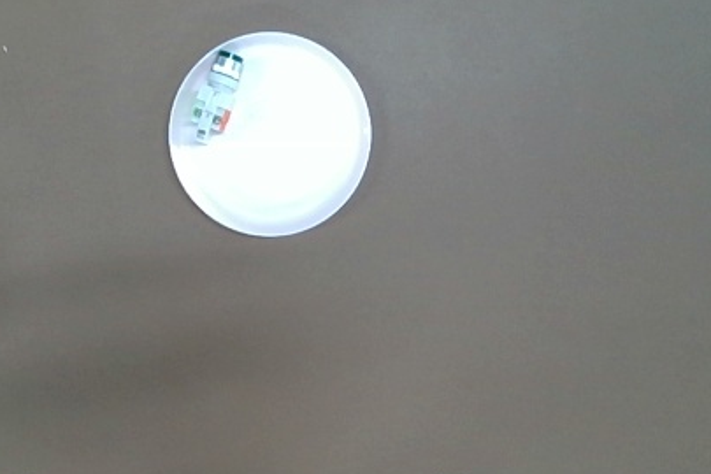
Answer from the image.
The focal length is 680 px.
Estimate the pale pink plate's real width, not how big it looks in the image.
Approx. 7.3 in
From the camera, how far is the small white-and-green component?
Approx. 23.6 in
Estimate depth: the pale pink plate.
Approx. 25.0 in
